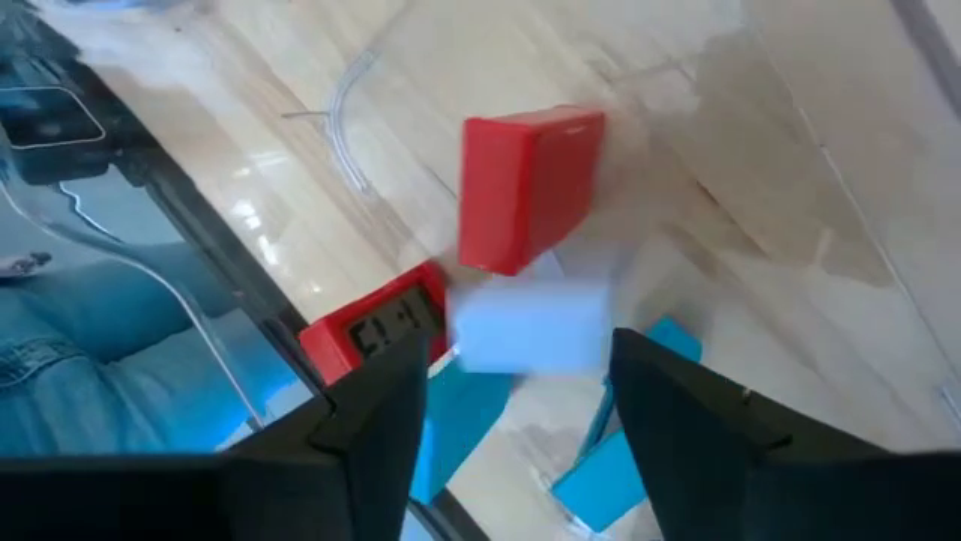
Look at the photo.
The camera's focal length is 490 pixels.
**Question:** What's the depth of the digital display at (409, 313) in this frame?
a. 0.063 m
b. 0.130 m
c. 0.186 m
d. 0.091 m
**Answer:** c. 0.186 m

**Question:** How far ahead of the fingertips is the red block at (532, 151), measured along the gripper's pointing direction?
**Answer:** 0.013 m

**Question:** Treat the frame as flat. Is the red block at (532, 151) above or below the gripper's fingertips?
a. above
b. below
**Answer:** a. above

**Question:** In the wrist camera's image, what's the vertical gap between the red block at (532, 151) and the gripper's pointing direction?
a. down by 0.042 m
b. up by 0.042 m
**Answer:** b. up by 0.042 m

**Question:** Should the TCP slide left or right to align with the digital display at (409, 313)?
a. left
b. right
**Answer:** a. left

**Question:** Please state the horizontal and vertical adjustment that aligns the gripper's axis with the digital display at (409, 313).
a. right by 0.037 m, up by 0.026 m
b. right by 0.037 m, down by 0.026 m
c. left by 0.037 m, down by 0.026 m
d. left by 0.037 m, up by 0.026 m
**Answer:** c. left by 0.037 m, down by 0.026 m

